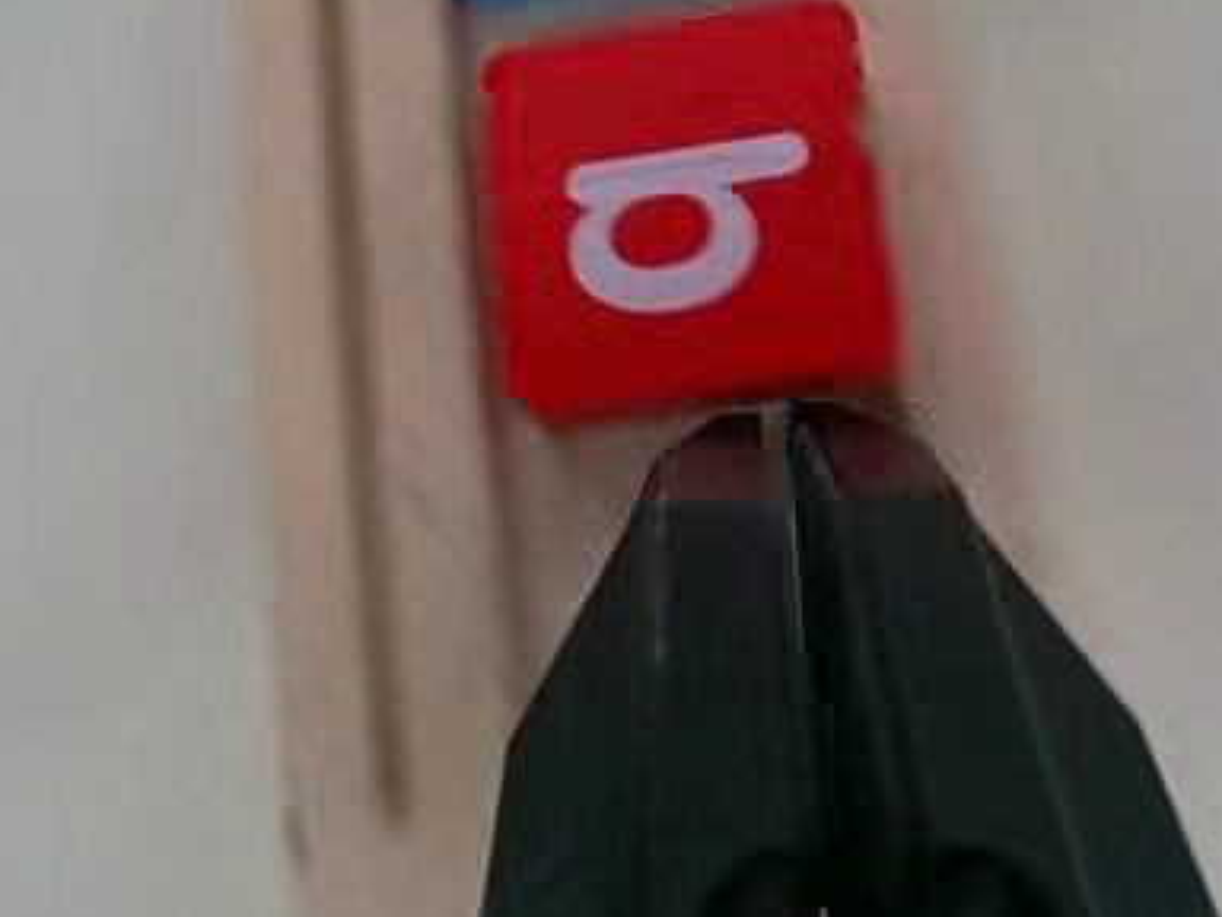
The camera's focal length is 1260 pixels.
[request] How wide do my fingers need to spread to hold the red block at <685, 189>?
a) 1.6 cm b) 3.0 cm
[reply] b
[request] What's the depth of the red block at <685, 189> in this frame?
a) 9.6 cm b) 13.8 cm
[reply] a
